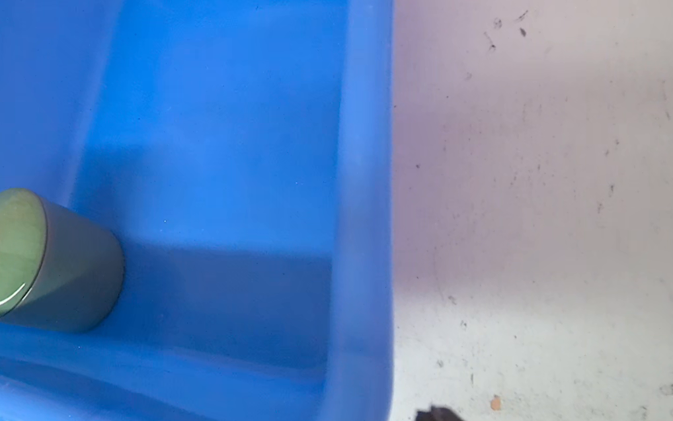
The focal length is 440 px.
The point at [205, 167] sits 32.2 cm from the camera.
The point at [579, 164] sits 27.4 cm from the camera.
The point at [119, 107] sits 36.2 cm from the camera.
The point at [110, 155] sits 34.8 cm from the camera.
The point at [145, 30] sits 38.6 cm from the camera.
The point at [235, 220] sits 30.4 cm from the camera.
